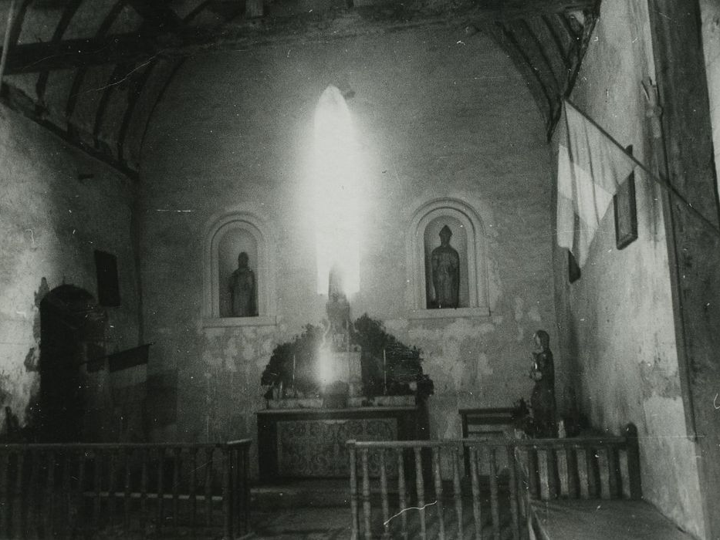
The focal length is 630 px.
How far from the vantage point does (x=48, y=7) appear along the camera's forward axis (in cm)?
713

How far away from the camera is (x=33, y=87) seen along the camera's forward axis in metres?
7.48

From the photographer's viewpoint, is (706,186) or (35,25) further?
(35,25)

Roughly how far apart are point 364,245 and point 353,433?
288 centimetres

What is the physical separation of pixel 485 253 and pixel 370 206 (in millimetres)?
1875

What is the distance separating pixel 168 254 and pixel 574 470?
7.09 meters

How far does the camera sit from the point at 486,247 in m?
9.31

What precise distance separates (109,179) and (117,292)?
1678 millimetres

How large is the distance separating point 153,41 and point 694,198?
17.0ft

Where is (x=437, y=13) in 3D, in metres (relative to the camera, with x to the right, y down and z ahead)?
(0.73, -2.43, 5.96)

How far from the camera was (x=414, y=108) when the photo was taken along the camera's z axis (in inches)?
381

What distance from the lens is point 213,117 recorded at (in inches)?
397

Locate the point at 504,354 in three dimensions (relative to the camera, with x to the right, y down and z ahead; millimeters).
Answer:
(2079, 1218, 9063)

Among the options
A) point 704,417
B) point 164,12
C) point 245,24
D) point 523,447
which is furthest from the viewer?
point 164,12

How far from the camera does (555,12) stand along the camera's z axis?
5.88 meters

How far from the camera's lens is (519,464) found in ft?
17.6

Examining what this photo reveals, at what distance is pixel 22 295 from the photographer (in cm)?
703

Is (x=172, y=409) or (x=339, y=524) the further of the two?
(x=172, y=409)

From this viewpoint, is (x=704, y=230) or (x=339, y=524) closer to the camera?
(x=704, y=230)

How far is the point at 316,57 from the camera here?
9979 mm

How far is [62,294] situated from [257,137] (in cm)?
375

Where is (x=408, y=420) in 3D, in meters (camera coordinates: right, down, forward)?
(0.63, 1.94, 8.12)

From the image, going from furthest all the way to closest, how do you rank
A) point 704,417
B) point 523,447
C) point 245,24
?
point 245,24
point 523,447
point 704,417
